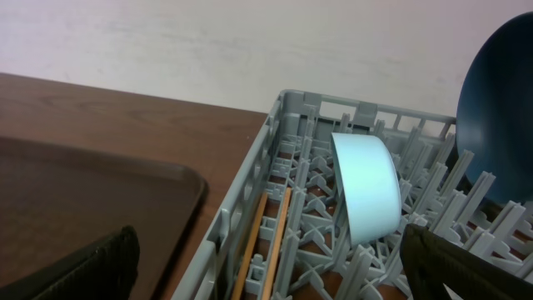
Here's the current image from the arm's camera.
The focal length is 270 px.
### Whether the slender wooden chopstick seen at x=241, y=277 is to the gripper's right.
No.

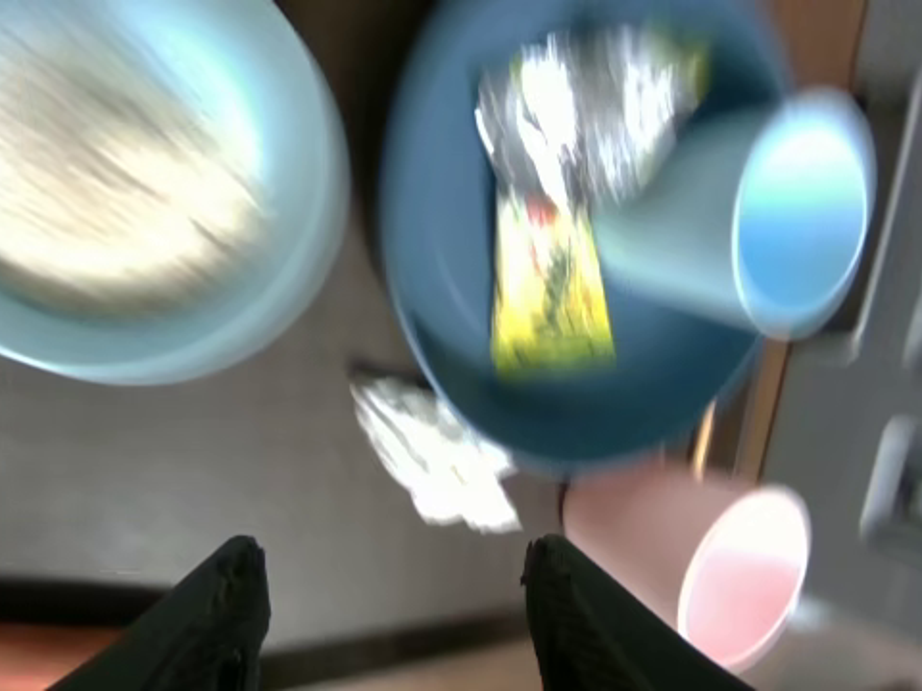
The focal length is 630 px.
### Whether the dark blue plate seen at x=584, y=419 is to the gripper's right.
Yes.

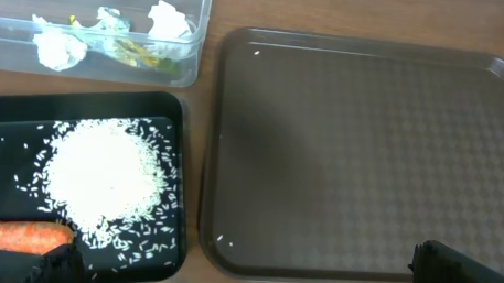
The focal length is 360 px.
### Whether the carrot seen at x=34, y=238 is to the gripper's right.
No.

